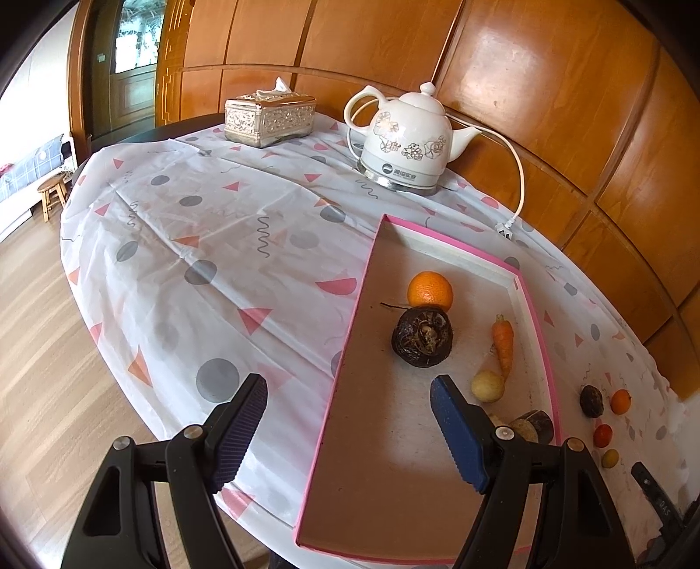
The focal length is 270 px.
How much distance separates the camera from the surface at (551, 239)?

0.418 metres

From the camera, how far is the surface at (421, 288)?

0.206 metres

does the surface at (284, 260) sit closer to the lens than the surface at (167, 141) does
True or false?

true

How far off is the surface at (167, 141) from the surface at (283, 480)?

0.614 metres

Can you tell if the surface at (283, 480) is more than 0.2 metres away from the camera? True or false?

false

Is the surface at (518, 335) more in the foreground than the surface at (231, 425)? True or false?

false

Estimate the distance that separates the surface at (231, 425) and the surface at (518, 335).

0.278 metres

